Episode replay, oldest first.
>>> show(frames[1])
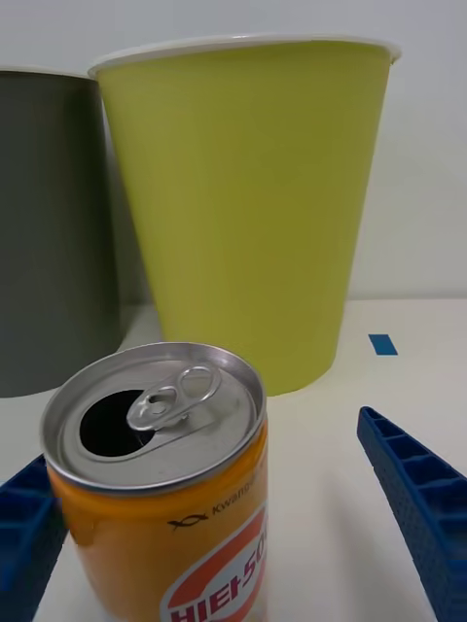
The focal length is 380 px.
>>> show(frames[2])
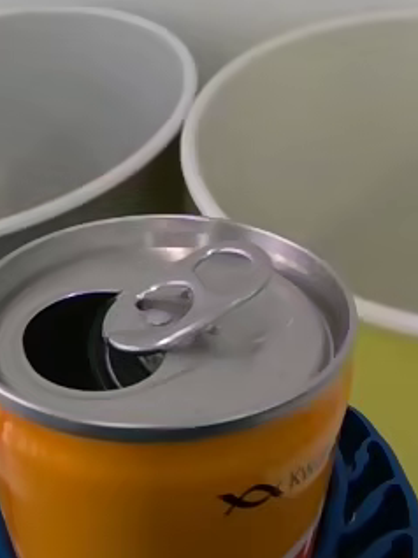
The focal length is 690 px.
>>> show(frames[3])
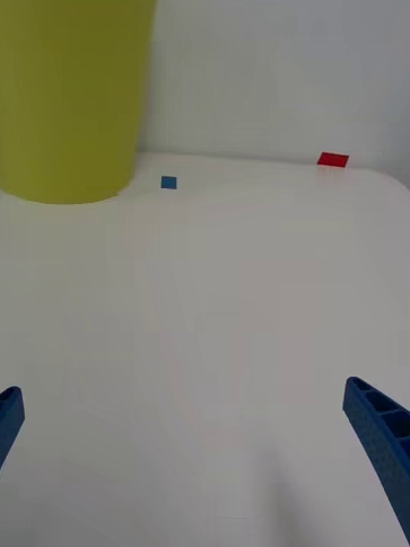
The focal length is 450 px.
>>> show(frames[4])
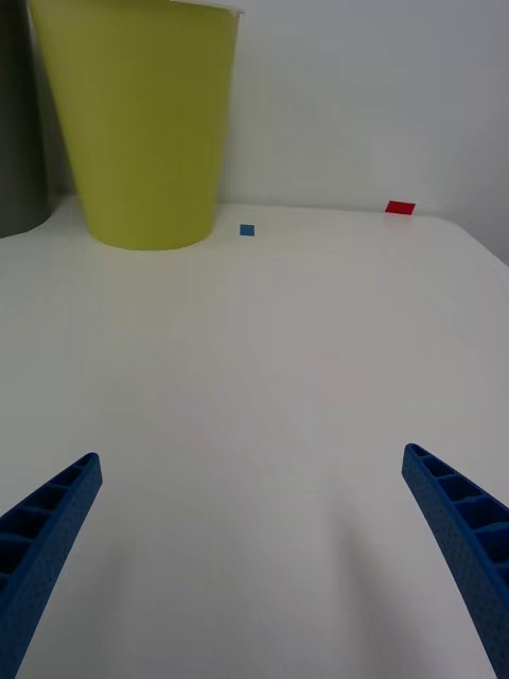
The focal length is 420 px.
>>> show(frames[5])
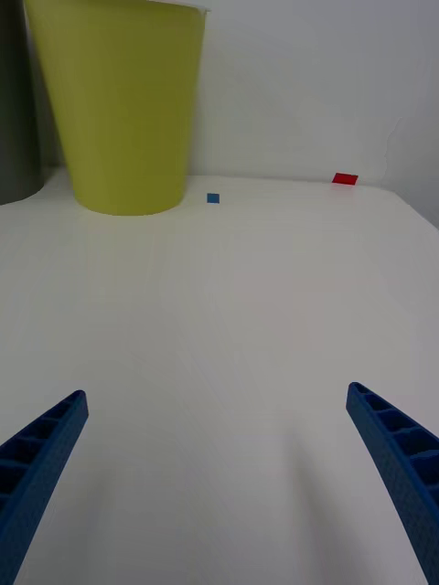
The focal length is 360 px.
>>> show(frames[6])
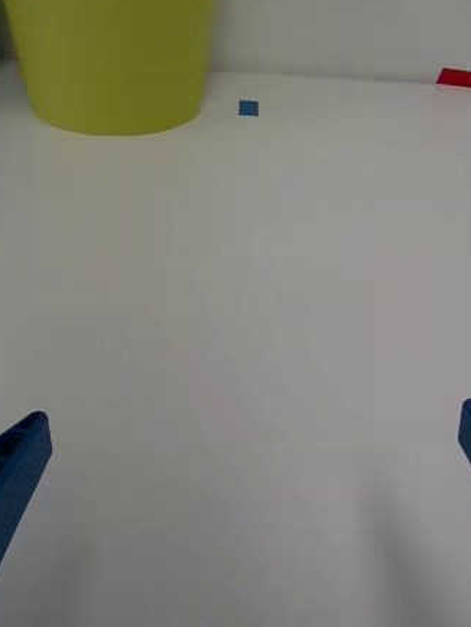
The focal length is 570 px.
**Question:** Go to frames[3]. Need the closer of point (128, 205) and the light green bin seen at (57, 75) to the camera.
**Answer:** The light green bin seen at (57, 75) sits closer.

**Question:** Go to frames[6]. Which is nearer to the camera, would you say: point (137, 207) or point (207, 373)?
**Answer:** Point (207, 373).

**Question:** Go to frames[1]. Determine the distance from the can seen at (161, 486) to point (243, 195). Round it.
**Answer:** That's roughly 18 cm.

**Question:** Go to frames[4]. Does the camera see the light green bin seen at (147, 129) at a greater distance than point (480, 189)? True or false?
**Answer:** False.

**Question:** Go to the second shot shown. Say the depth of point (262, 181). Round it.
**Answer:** Approximately 32 cm.

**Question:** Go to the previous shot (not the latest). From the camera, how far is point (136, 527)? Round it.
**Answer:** The camera is 18 cm from point (136, 527).

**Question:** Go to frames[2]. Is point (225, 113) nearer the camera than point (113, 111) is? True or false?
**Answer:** True.

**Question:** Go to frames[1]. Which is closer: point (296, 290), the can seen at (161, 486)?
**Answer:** The can seen at (161, 486) is closer.

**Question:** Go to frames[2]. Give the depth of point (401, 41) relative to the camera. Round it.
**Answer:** 32 cm.

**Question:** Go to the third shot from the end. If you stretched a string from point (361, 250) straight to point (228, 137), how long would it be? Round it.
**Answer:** Close to 25 cm.

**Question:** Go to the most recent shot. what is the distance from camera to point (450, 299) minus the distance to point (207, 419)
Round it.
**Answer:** About 7 cm further away.

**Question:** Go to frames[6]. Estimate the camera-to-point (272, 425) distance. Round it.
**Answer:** 26 cm or so.

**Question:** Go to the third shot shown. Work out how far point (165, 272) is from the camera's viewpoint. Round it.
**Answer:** About 38 cm.

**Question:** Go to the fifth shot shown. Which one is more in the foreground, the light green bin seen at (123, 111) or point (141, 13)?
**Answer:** Should be point (141, 13).

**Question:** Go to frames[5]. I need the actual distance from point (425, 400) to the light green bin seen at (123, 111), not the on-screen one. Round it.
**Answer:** About 40 cm apart.

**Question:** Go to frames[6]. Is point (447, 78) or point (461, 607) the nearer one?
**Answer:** The nearer one is point (461, 607).

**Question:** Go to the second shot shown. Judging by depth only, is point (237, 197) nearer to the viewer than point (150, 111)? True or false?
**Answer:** True.

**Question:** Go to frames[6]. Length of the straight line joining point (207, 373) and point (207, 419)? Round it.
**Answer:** Straight line: 3 cm.

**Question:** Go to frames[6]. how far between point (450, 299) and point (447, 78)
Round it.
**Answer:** Looks like 41 cm.

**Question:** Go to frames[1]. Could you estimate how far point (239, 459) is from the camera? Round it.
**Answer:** 8 cm.

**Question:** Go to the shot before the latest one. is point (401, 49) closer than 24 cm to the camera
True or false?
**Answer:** False.

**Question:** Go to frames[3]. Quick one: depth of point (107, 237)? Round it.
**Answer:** About 41 cm from the camera.

